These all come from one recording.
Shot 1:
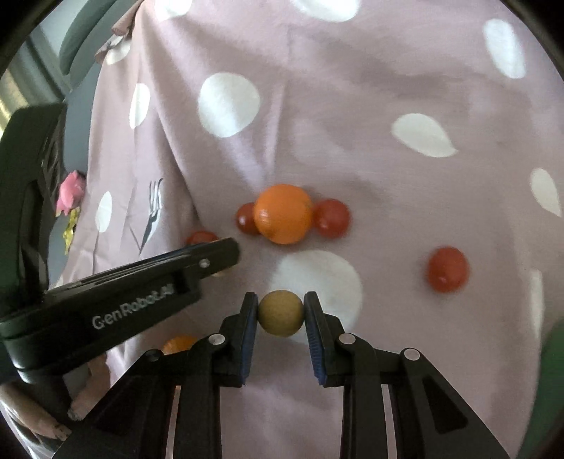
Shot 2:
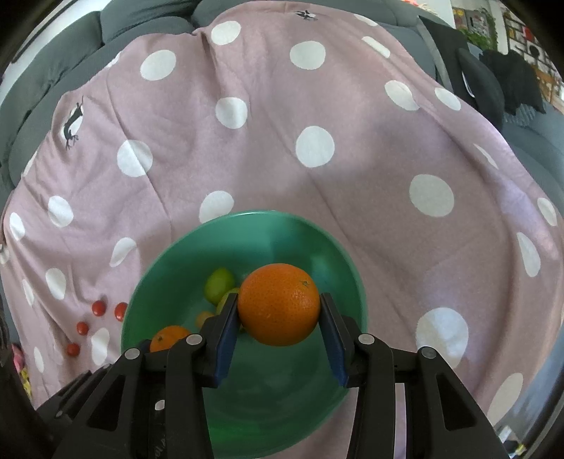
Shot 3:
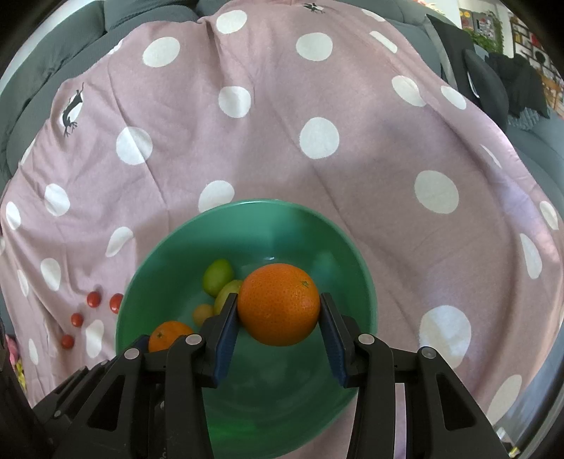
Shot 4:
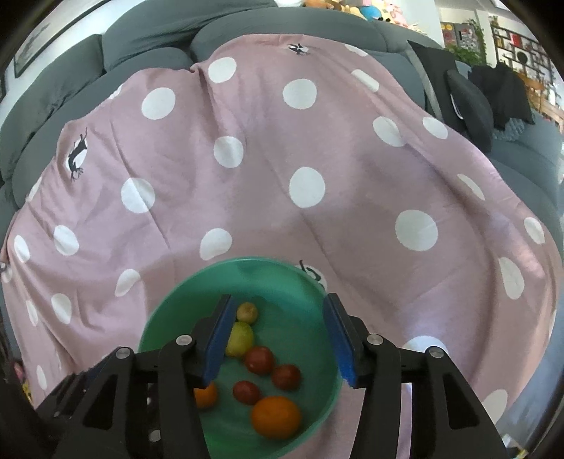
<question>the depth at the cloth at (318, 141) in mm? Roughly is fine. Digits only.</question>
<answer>345</answer>
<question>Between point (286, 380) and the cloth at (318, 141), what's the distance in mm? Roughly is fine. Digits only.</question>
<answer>353</answer>
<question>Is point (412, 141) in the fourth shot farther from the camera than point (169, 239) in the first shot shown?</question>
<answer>Yes.</answer>
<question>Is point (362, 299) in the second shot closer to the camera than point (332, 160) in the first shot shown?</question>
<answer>Yes.</answer>
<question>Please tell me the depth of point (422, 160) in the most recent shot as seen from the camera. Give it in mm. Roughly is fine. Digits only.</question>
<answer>290</answer>
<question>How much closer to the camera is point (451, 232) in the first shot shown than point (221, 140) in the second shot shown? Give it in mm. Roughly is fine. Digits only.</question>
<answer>227</answer>
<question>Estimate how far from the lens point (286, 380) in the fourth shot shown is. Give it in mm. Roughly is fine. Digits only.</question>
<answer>178</answer>
